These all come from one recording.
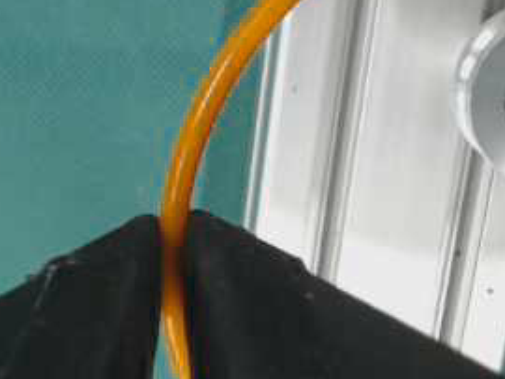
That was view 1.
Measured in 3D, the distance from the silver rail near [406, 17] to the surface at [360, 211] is 4.4 centimetres.
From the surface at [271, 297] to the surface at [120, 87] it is 17.8 centimetres.
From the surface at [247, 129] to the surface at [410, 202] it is 4.5 centimetres.
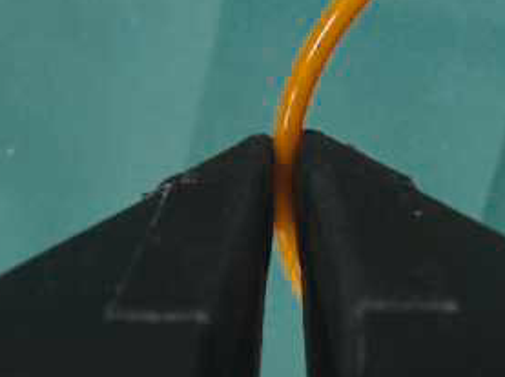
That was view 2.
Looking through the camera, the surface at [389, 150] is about 30.8 centimetres away.
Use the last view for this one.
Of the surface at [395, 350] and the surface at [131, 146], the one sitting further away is the surface at [131, 146].
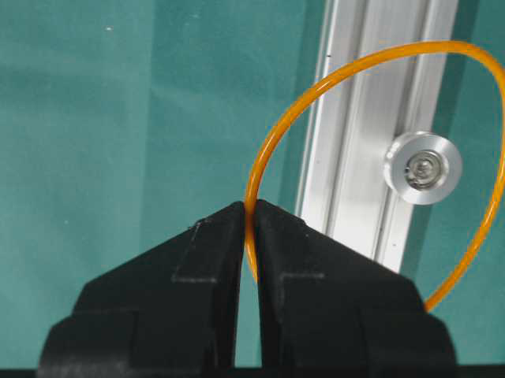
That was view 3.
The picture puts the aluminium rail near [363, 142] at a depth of 26.7 centimetres.
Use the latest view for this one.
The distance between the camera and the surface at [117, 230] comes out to 31.0 centimetres.
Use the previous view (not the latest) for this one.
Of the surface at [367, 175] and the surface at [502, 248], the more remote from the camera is the surface at [367, 175].
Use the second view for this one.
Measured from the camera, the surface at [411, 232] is 10.5 centimetres away.
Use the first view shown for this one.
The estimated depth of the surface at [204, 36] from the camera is 28.1 centimetres.
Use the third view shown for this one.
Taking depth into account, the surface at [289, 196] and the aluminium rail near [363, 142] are 6.0 centimetres apart.
